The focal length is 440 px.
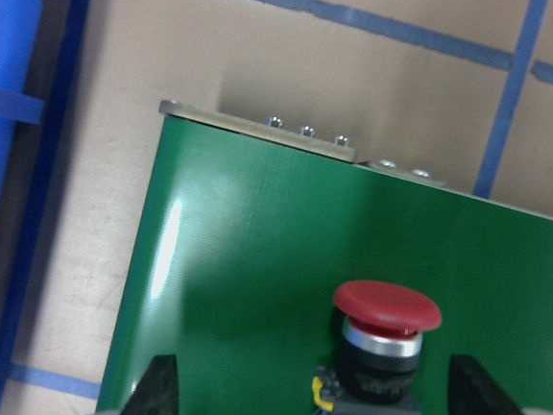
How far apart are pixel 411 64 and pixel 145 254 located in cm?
17.0

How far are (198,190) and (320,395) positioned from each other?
9.4 cm

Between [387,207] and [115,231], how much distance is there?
0.155 metres

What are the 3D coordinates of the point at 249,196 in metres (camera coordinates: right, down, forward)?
(-0.011, -0.004, 0.178)

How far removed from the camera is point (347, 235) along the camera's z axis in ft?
0.592

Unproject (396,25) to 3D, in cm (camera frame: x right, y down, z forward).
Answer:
(6.5, -9.9, 23.8)

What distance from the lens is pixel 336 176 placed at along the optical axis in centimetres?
17.8

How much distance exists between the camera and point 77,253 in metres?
0.254

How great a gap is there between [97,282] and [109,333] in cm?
3.1

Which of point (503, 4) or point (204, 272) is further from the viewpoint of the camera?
point (503, 4)

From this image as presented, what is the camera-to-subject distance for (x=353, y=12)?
0.238 m

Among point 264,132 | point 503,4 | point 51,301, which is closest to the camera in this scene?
point 264,132

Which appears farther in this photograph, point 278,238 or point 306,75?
point 306,75

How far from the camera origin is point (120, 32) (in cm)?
24.0

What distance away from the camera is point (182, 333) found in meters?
0.183

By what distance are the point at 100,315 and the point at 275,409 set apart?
0.126 m

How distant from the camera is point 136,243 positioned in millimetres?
184

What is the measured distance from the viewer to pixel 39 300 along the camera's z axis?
10.11 inches

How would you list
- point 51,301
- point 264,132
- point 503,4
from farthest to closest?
point 51,301 → point 503,4 → point 264,132

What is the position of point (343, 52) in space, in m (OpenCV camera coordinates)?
(0.036, -0.084, 0.240)

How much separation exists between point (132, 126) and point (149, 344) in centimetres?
12.2

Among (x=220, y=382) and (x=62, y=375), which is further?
(x=62, y=375)

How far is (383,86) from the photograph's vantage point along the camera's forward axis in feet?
0.793
